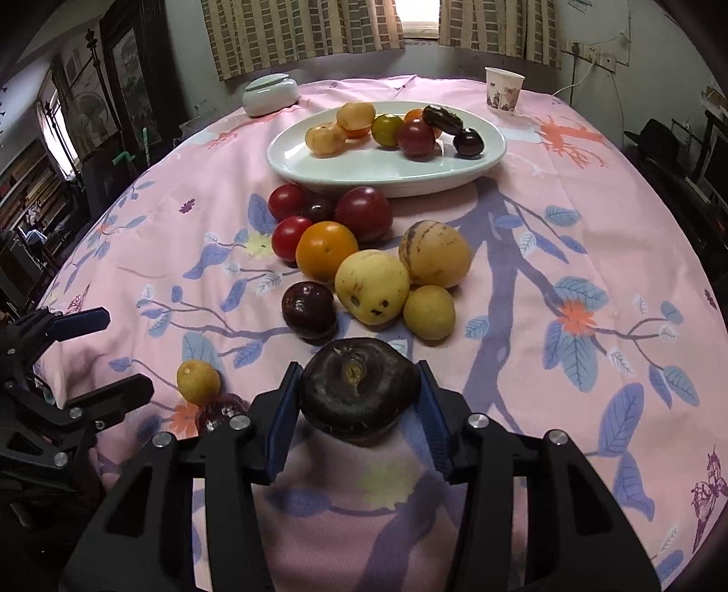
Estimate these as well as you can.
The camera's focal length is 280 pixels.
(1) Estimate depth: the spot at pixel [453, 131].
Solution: 228 millimeters
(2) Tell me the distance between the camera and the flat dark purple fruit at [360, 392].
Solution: 101 millimeters
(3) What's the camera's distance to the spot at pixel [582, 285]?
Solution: 142 millimeters
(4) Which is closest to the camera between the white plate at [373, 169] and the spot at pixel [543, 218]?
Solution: The spot at pixel [543, 218]
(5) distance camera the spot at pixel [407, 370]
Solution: 106 millimeters
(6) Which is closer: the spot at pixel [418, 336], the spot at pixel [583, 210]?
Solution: The spot at pixel [418, 336]
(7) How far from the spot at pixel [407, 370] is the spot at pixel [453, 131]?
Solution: 238 millimeters
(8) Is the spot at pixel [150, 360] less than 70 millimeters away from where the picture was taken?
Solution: No
